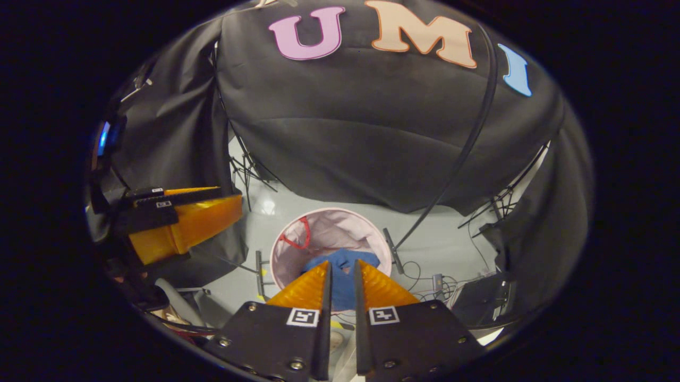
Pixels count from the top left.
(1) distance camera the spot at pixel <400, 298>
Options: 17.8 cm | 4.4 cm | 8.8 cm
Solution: 8.8 cm
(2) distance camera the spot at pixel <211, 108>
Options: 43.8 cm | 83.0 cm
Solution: 43.8 cm
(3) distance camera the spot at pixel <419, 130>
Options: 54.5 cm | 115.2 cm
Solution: 54.5 cm
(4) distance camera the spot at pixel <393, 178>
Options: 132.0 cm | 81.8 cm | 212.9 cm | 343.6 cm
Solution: 81.8 cm
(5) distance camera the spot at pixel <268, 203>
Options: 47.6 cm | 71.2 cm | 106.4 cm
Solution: 106.4 cm
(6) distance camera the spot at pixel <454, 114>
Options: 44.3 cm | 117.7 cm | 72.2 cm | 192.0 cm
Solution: 44.3 cm
